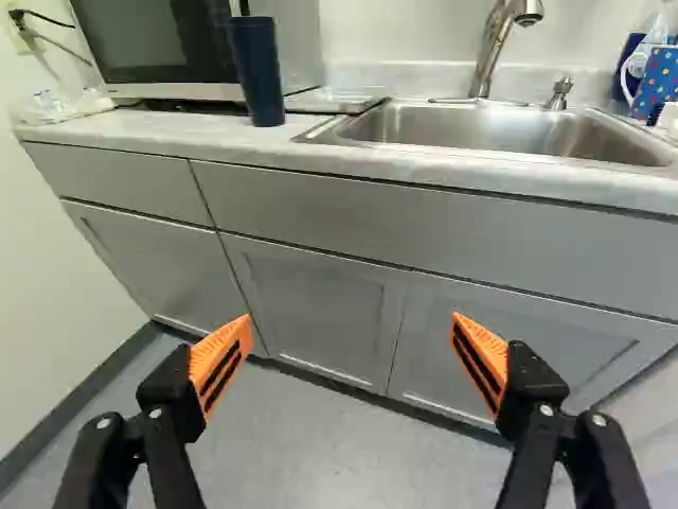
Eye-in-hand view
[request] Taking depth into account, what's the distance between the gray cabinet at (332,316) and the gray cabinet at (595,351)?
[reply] ~0.569 m
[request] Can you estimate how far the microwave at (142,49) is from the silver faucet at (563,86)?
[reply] ~1.028 m
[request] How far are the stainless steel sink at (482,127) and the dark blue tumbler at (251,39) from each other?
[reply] ~0.596 m
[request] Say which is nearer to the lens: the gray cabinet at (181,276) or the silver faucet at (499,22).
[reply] the silver faucet
